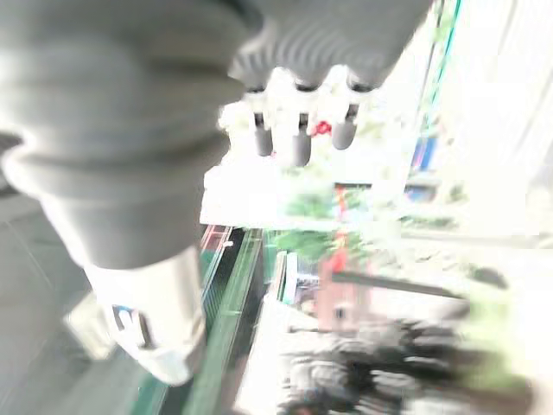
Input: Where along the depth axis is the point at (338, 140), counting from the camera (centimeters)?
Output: 16.5 centimeters
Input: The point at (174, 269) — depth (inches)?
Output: 2.8 inches
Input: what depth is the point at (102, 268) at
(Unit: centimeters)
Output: 6.6 centimeters
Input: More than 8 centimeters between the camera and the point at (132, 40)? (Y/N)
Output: N
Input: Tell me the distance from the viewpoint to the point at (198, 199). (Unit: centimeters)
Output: 6.6 centimeters
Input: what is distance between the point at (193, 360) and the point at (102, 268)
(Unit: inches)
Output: 1.8 inches
